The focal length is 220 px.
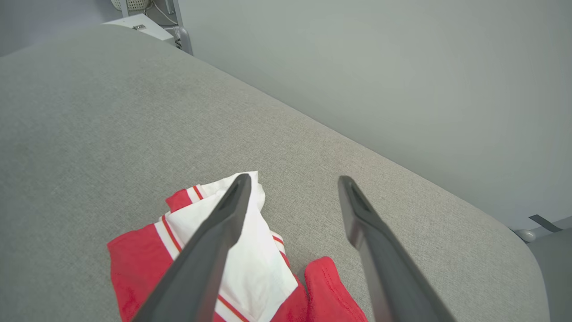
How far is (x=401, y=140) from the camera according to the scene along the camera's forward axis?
1.784ft

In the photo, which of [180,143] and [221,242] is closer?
[221,242]

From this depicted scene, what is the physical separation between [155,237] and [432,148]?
0.570 meters

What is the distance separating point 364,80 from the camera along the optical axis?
0.500m

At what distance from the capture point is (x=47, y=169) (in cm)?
28.1

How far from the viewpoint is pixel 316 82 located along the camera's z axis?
0.579 meters

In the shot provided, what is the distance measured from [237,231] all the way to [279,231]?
20.2 cm

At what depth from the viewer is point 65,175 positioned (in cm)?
28.0

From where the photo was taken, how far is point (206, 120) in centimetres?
36.6

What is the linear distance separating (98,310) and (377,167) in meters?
0.415

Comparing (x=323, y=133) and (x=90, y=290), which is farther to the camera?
(x=323, y=133)

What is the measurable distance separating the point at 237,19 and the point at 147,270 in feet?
2.063

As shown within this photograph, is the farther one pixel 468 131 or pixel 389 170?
pixel 468 131

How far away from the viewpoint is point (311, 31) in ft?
1.631

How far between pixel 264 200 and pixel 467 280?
298 mm

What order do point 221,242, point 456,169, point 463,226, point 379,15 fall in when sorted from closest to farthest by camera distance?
point 221,242 → point 463,226 → point 379,15 → point 456,169

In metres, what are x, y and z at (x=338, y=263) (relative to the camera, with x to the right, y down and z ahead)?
(0.066, 0.127, 0.269)

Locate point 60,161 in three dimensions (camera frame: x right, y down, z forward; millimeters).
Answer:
(-308, 2, 289)

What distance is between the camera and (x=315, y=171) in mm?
344

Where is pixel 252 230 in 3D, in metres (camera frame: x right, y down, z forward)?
(-0.034, 0.074, 0.229)

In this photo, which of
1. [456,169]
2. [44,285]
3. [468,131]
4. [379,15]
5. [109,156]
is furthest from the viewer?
[456,169]

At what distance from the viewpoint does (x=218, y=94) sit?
1.354ft

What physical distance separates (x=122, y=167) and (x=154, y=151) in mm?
44
